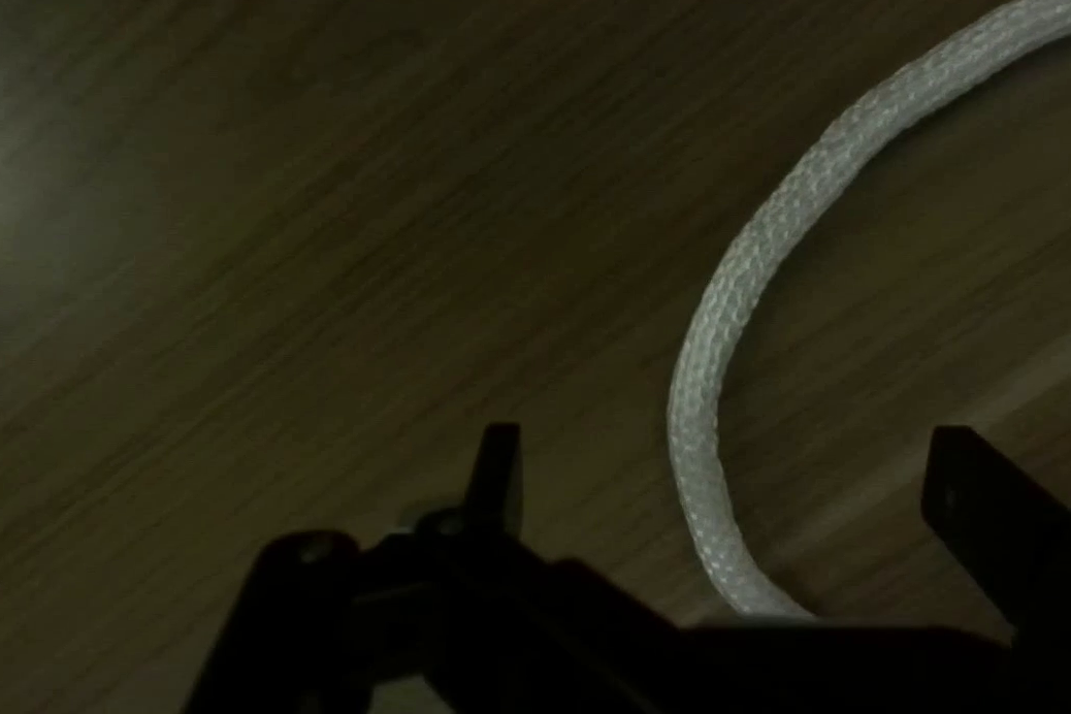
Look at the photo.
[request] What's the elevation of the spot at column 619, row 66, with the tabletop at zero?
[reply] 0.0 centimeters
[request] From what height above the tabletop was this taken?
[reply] 20.8 centimeters
